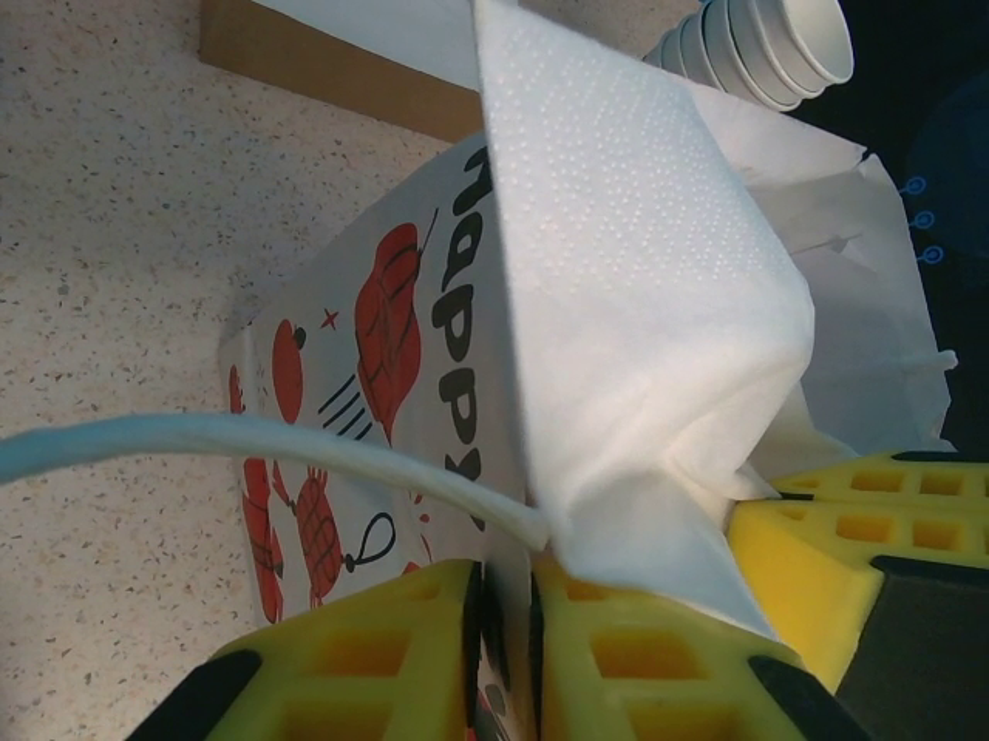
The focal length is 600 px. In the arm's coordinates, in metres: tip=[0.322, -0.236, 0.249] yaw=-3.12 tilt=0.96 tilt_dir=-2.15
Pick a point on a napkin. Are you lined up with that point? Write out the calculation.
Napkin: at (649, 295)
Spot straight below the gripper: (502, 590)
Error right in the image ≈ 0.006 m
Error up in the image ≈ 0.041 m
Image right, in the arm's axes = (cos(yaw), sin(yaw)) = (cos(-3.12), sin(-3.12)) = (-1.000, -0.022)
Image up, in the arm's axes = (-sin(yaw), cos(yaw)) = (0.022, -1.000)
Move = error right × image right + error up × image up = 0.006 × (-1.000, -0.022) + 0.041 × (0.022, -1.000) = (-0.005, -0.041) m
Target = tip + move = (0.322, -0.236) + (-0.005, -0.041) = (0.317, -0.277) m
Length of the move = √((-0.005)² + (-0.041)²) = 0.041 m
Lined up (within 0.02 m)? 0.041 ≥ 0.02, so no
